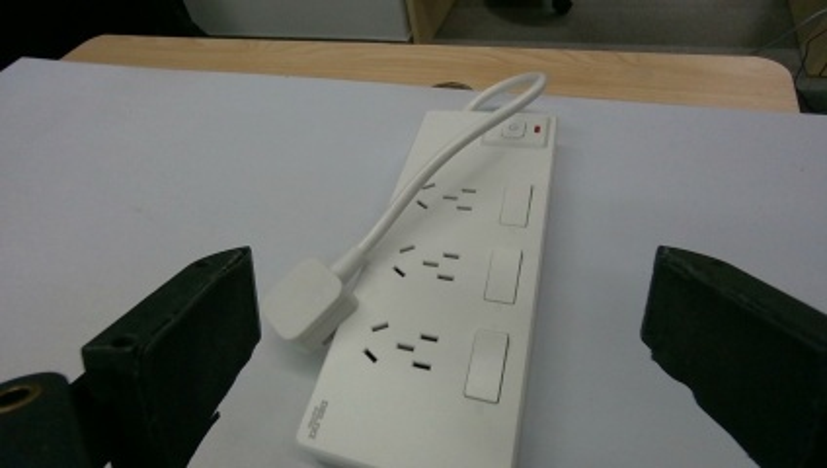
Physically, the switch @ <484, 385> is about 28 millimeters in length.
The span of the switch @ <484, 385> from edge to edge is 13 millimeters.
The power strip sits 170 millimeters from the camera.
